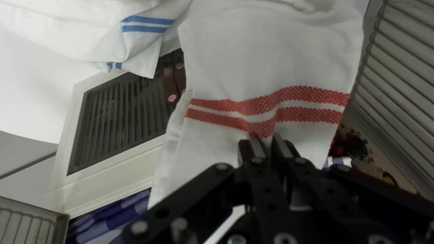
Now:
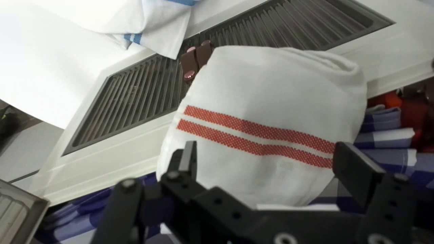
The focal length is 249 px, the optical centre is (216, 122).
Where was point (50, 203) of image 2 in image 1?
[70, 216]
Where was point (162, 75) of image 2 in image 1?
[144, 95]
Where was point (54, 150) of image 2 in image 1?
[55, 170]
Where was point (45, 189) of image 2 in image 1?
[64, 205]
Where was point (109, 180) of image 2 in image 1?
[122, 192]
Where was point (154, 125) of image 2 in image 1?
[151, 145]
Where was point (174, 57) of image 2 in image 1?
[152, 77]
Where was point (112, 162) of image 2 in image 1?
[121, 178]
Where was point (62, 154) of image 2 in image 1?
[67, 174]
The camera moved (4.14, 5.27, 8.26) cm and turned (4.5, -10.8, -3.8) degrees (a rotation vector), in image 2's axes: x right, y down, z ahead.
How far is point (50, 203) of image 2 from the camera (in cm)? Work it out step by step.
Same point in image 1: (70, 216)
Lens distortion: small
With the camera's turn undone = (70, 216) rotated by (-4.5, 10.8, 3.8) degrees = (118, 222)
Parallax in x = 118 - 50 = 68 px
Pixels from centre = 118 - 216 = -98 px
Depth = (focal length * move right - pixels from centre * move ahead) / parallax = (249 * 4.14 - (-98) * 8.26) / 68 = (1030.86 - (-809.48)) / 68 = 1840.34 / 68 = 27.1 cm
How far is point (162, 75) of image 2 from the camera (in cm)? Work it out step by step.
Same point in image 1: (144, 95)
Lens distortion: small
With the camera's turn undone = (144, 95) rotated by (-4.5, 10.8, 3.8) degrees = (194, 112)
Parallax in y = 112 - 75 = 37 px
Pixels from centre = 112 - 122 = -10 px
Depth = (focal length * move down - pixels from centre * move ahead) / parallax = (249 * 5.27 - (-10) * 8.26) / 37 = (1312.23 - (-82.6)) / 37 = 1394.83 / 37 = 37.7 cm
